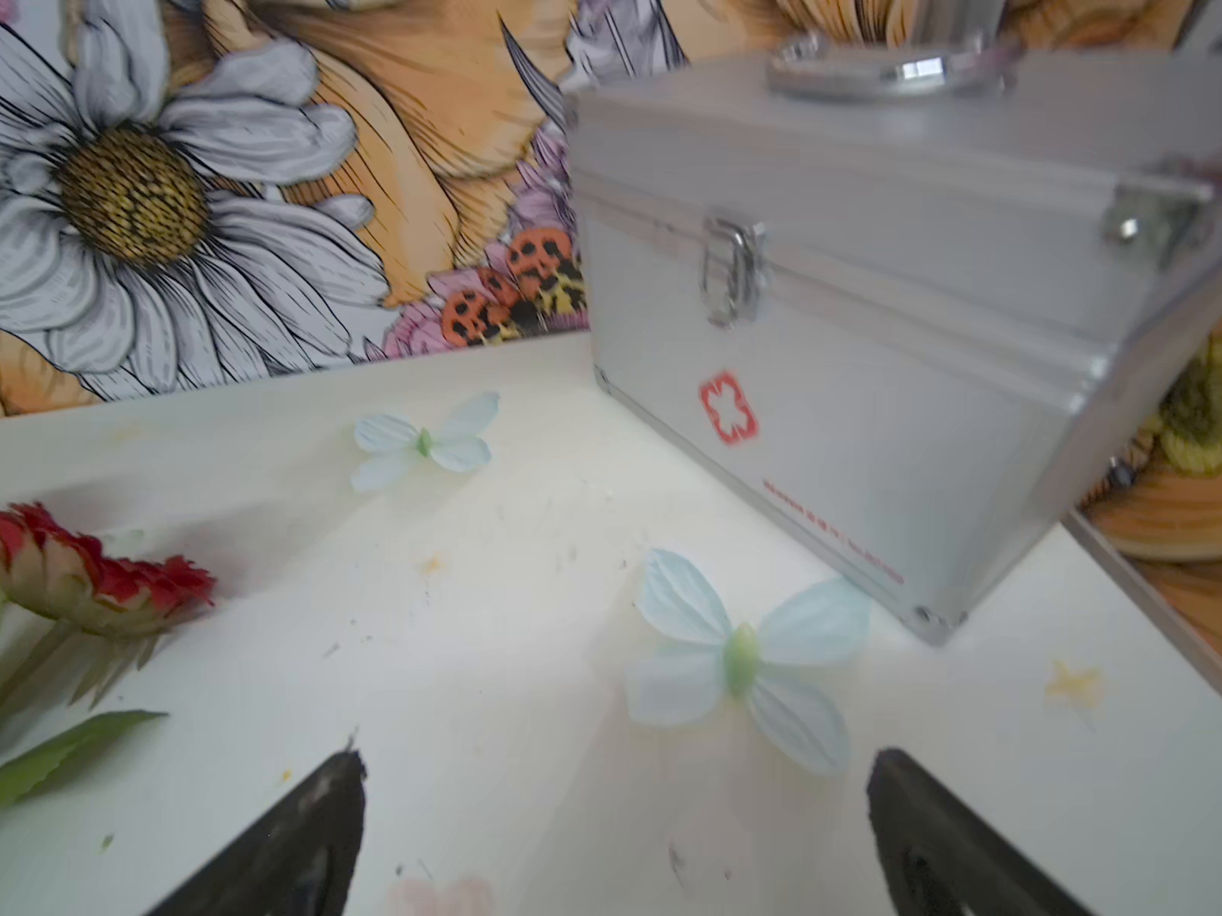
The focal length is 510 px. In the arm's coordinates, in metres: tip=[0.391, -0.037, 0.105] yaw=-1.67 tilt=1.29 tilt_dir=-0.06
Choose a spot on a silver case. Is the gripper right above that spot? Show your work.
Silver case: at (889, 302)
Spot straight below the gripper: (654, 899)
Error right in the picture ≈ 0.086 m
Error up in the picture ≈ 0.117 m
Picture right, in the arm's axes = (cos(yaw), sin(yaw)) = (cos(-1.67), sin(-1.67)) = (-0.099, -0.995)
Picture up, in the arm's axes = (-sin(yaw), cos(yaw)) = (0.995, -0.099)
Move = error right × picture right + error up × picture up = 0.086 × (-0.099, -0.995) + 0.117 × (0.995, -0.099) = (0.108, -0.097) m
New position = tip + move = (0.391, -0.037) + (0.108, -0.097) = (0.499, -0.134) m
Length of the move = √(0.108² + (-0.097)²) = 0.145 m
Lined up (within 0.02 m)? 0.145 ≥ 0.02, so no
